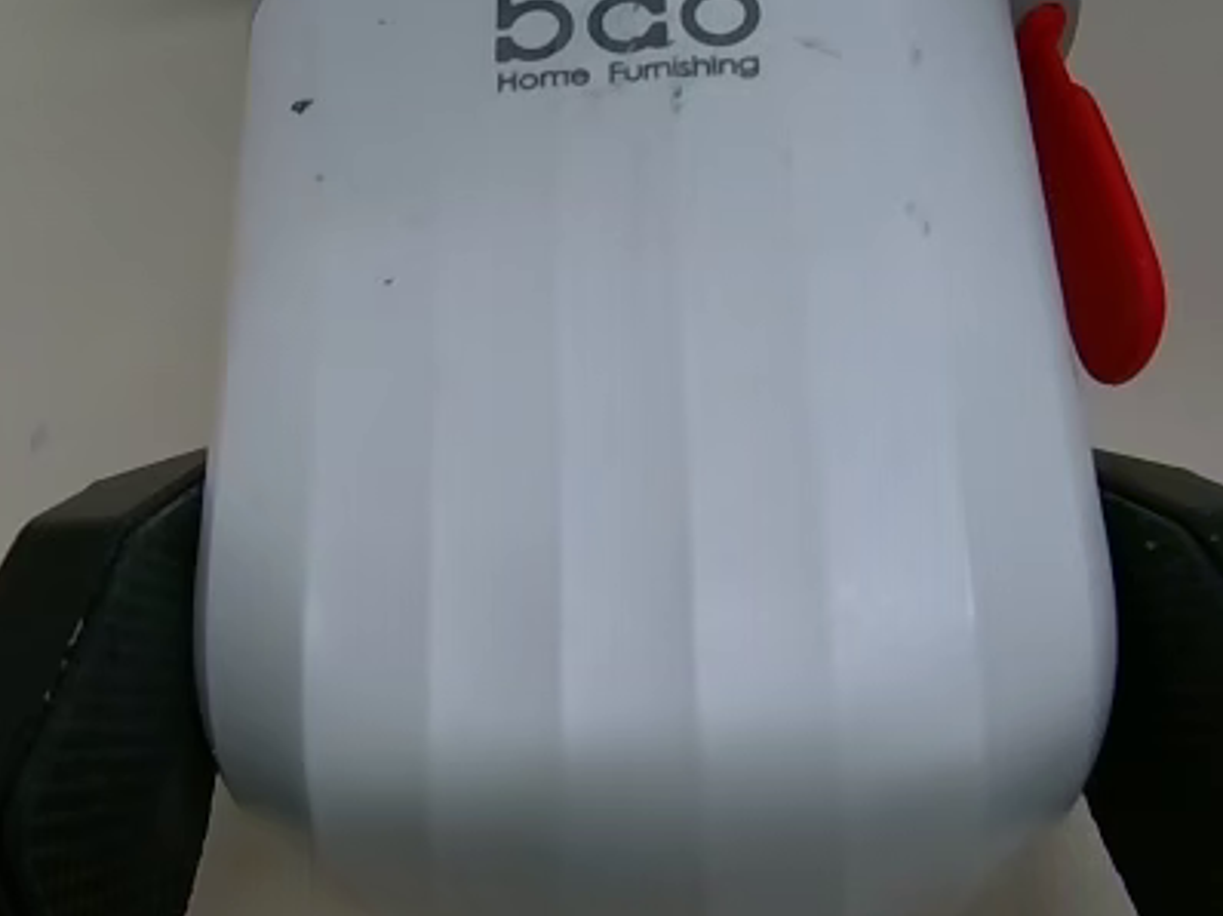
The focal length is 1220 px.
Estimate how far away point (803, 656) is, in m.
0.069
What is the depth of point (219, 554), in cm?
7.9
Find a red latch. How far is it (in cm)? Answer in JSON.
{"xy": [1107, 256], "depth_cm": 10.1}
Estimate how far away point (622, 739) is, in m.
0.068
